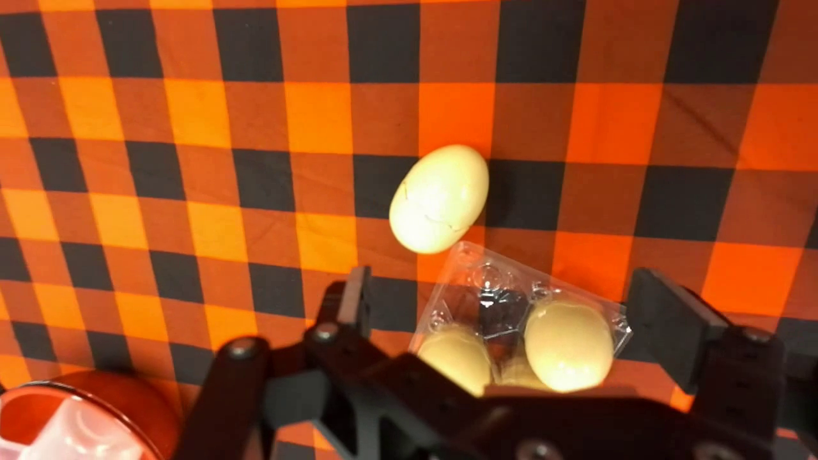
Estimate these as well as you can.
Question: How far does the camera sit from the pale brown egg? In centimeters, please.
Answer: 23.4

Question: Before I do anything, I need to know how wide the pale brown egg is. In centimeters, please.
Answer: 4.3

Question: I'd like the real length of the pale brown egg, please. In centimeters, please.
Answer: 6.2

